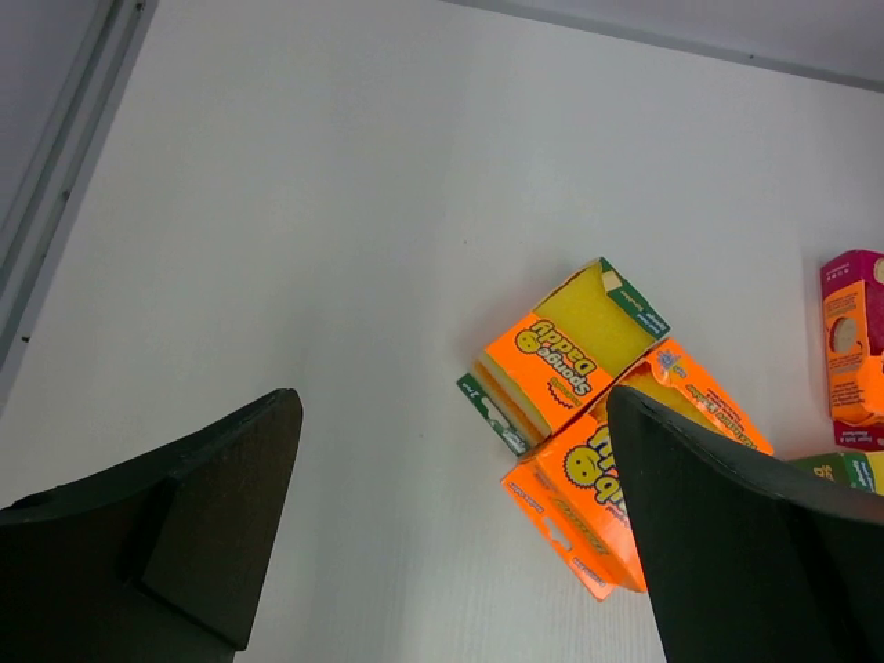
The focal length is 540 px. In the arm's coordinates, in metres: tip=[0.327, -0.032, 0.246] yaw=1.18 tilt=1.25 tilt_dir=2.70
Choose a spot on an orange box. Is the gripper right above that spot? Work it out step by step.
Orange box: pixel (851, 276)
Spot straight below the gripper: (404, 484)
Gap right in the image ≈ 0.346 m
Gap up in the image ≈ 0.159 m
Image right, in the arm's axes = (cos(yaw), sin(yaw)) = (cos(1.18), sin(1.18)) = (0.381, 0.925)
Image up, in the arm's axes = (-sin(yaw), cos(yaw)) = (-0.925, 0.381)
Move = gap right · image right + gap up · image up = 0.346 · (0.381, 0.925) + 0.159 · (-0.925, 0.381) = (-0.015, 0.381) m
New position = tip + move = (0.327, -0.032) + (-0.015, 0.381) = (0.312, 0.349) m
Distance to move = √((-0.015)² + 0.381²) = 0.381 m
Lined up (within 0.02 m)? 0.381 ≥ 0.02, so no
